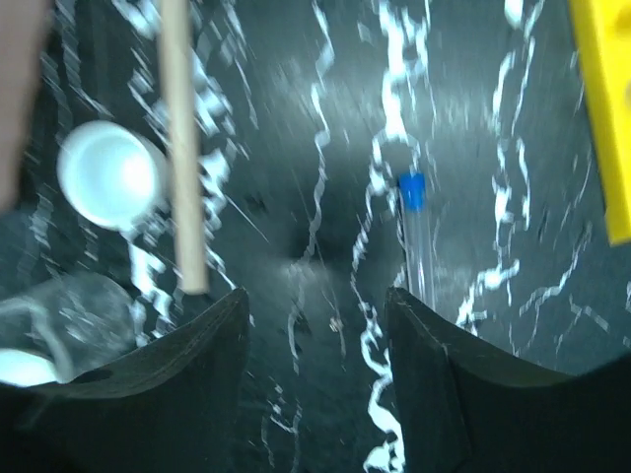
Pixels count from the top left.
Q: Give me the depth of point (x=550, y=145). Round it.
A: That's 0.21 metres.
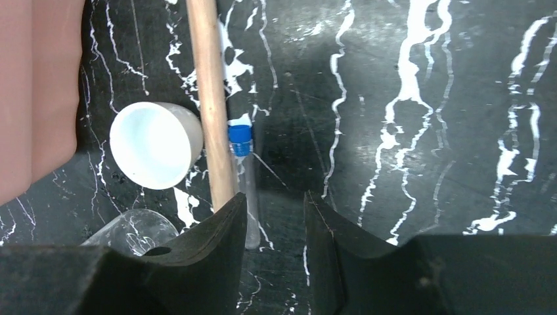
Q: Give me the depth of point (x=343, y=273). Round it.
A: That's 0.06 metres.
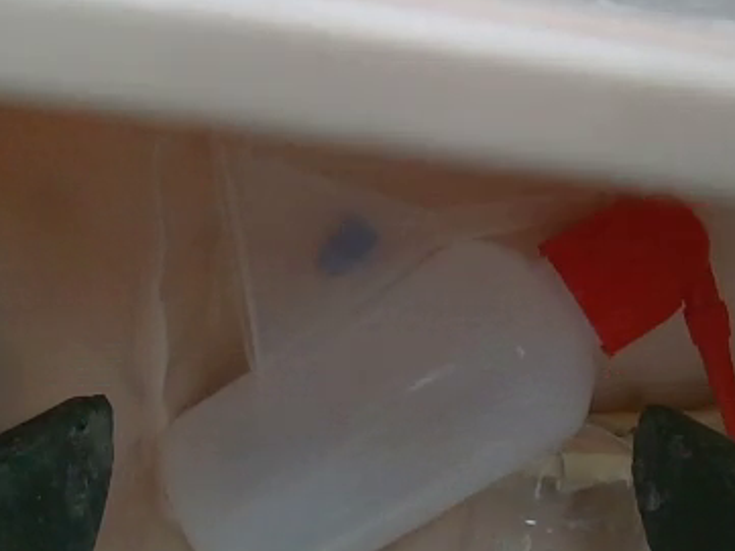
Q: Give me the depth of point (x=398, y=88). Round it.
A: That's 0.10 metres.
